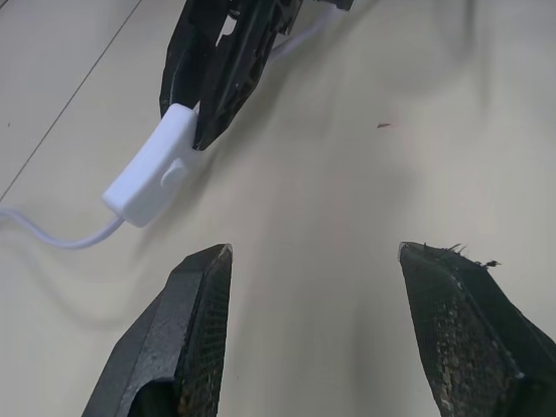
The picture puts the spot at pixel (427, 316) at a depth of 9 cm.
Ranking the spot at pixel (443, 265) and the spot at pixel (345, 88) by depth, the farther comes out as the spot at pixel (345, 88).
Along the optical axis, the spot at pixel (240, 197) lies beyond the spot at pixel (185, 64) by 4 cm.
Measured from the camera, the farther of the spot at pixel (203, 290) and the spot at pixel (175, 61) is the spot at pixel (175, 61).
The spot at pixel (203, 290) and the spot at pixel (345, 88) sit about 19 cm from each other.
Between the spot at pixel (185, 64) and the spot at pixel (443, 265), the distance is 15 cm.
